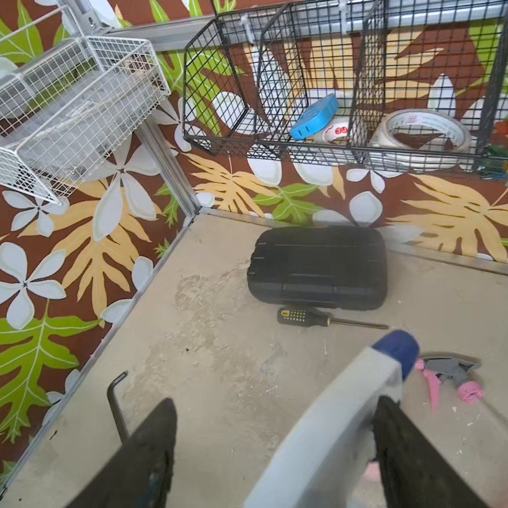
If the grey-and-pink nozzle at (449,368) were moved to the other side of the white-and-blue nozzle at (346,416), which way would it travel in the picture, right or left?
Left.
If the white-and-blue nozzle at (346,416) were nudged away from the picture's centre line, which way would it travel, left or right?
Right.
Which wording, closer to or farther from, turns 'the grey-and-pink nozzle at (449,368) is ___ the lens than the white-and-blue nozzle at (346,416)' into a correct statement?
Farther from.
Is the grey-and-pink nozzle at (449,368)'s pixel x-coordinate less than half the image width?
No.
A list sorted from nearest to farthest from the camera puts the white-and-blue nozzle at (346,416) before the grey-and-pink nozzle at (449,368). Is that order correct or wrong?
Correct.
